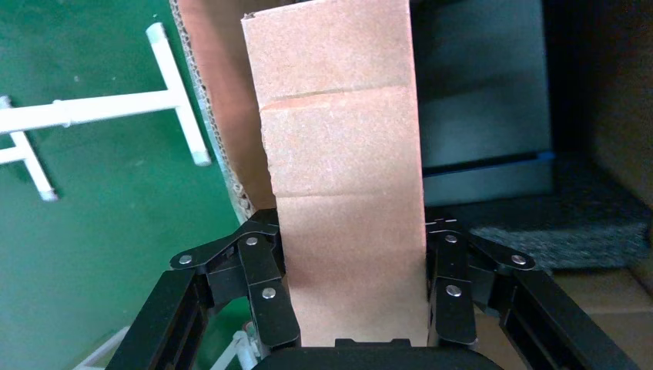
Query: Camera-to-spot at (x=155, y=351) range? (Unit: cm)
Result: 7.7 cm.
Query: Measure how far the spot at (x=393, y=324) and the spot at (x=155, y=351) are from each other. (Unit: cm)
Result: 8.8 cm.
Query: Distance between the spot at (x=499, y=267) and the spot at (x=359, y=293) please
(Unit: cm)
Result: 5.2 cm.
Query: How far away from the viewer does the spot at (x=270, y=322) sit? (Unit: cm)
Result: 8.5 cm.
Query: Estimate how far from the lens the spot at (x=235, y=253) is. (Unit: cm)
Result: 12.6 cm.
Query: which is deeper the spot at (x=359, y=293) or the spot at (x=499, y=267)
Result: The spot at (x=359, y=293).
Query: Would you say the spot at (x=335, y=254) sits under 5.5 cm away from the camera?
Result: No.
